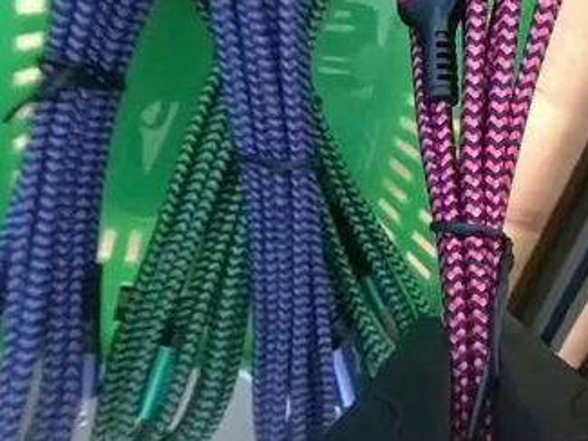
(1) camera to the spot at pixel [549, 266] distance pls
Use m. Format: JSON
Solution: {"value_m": 0.217}
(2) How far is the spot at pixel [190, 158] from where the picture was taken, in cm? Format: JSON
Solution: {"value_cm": 13.4}
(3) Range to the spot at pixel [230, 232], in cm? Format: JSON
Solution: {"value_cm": 13.3}
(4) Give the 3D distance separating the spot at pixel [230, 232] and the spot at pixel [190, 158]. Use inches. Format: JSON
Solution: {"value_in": 0.7}
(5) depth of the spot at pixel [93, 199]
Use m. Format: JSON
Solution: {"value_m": 0.131}
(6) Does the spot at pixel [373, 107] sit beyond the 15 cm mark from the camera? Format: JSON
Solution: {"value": true}
